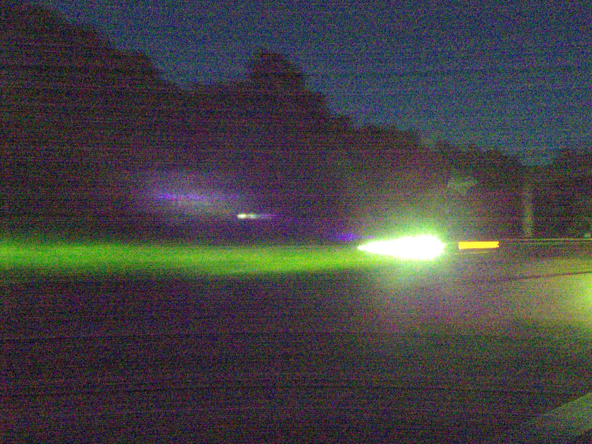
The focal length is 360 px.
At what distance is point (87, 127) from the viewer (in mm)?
26736

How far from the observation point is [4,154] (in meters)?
20.4

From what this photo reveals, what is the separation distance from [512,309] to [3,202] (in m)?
26.4

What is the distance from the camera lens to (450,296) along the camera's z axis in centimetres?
401

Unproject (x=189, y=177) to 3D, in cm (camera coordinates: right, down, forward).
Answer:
(-792, -317, 2749)

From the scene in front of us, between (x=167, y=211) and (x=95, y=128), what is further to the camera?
(x=95, y=128)

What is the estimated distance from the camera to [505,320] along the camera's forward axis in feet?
14.6

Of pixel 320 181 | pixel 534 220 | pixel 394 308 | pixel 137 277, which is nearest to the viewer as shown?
pixel 137 277

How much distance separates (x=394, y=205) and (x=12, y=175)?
29.8 meters

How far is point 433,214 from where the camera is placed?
118 feet

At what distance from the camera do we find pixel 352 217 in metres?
29.4

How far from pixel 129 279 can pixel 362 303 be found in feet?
6.69

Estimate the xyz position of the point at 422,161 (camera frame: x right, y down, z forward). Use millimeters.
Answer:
(15554, -7186, 44232)

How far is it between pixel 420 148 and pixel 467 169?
755 cm

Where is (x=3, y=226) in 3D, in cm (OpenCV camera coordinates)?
(-1630, 26, 2102)

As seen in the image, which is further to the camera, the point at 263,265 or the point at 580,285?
the point at 580,285

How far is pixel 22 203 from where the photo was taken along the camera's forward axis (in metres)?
22.2

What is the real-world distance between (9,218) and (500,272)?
25.8 m

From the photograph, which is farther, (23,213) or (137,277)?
(23,213)

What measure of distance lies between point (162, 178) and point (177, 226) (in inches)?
147

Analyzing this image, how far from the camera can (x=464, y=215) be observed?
124ft

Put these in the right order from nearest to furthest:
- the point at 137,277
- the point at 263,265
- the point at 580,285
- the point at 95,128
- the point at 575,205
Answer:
the point at 137,277, the point at 263,265, the point at 580,285, the point at 95,128, the point at 575,205

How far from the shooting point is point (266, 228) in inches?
1067
